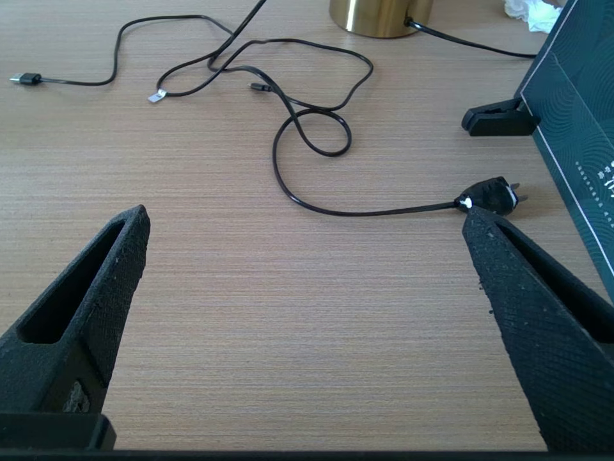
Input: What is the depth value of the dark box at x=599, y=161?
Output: Approx. 33.1 cm
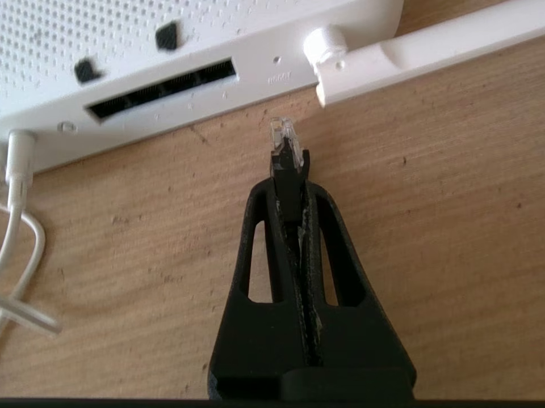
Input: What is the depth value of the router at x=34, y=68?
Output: Approx. 12.7 cm
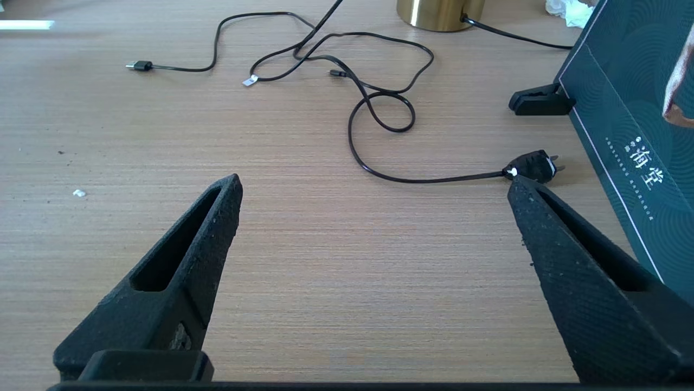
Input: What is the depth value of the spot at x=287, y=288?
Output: Approx. 28.6 cm
